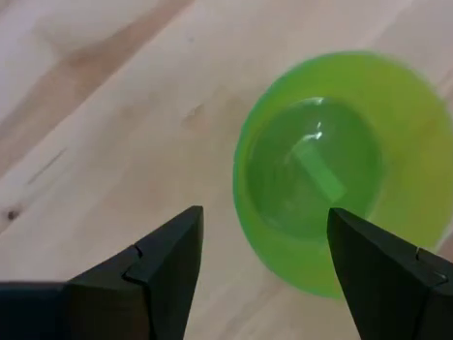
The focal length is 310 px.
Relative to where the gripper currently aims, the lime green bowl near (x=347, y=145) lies 5.5 centimeters to the right and 0.2 centimeters up.
